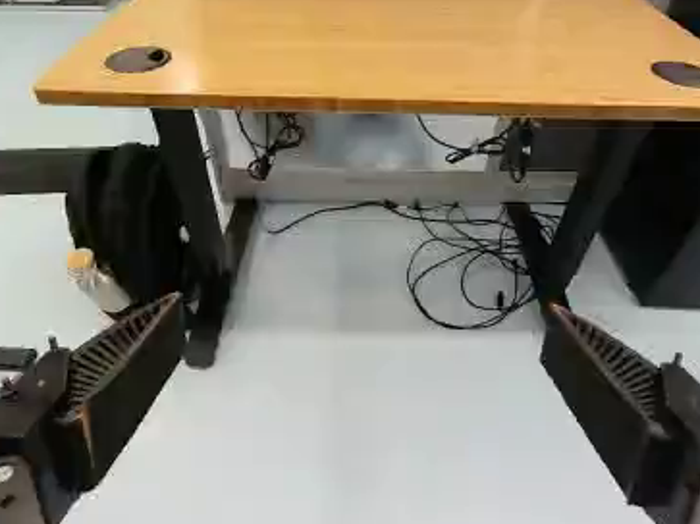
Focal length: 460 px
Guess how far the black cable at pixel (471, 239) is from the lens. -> 140.2 cm
